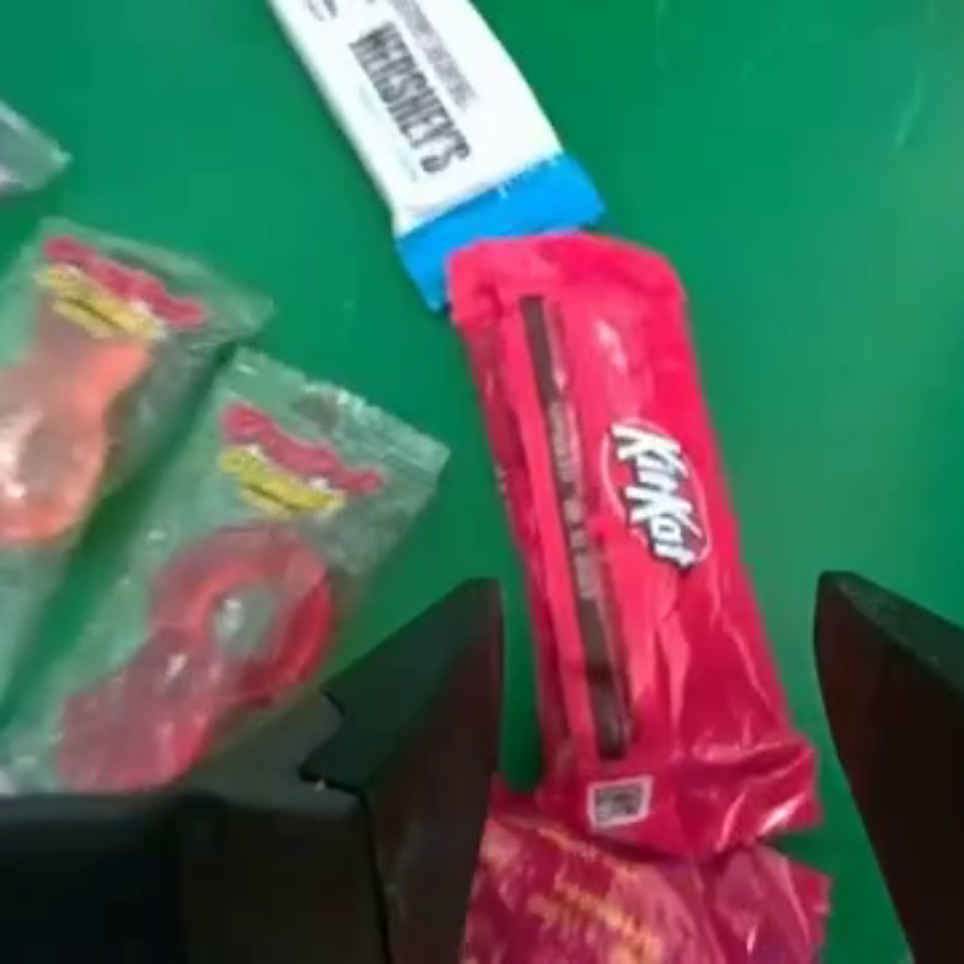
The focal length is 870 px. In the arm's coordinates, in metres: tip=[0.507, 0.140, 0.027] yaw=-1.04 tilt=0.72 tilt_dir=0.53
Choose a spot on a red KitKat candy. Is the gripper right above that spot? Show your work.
Red KitKat candy: at (614, 536)
Where the gripper would land: (652, 630)
Gap right in the image ≈ -0.005 m
Gap up in the image ≈ 0.012 m
Image right, in the arm's axes = (cos(yaw), sin(yaw)) = (cos(-1.04), sin(-1.04)) = (0.506, -0.862)
Image up, in the arm's axes = (-sin(yaw), cos(yaw)) = (0.862, 0.506)
Move = gap right · image right + gap up · image up = -0.005 · (0.506, -0.862) + 0.012 · (0.862, 0.506) = (0.008, 0.010) m
Target = tip + move = (0.507, 0.140) + (0.008, 0.010) = (0.515, 0.150) m
Distance to move = √(0.008² + 0.010²) = 0.013 m
Lined up (within 0.02 m)? 0.013 < 0.02, so yes
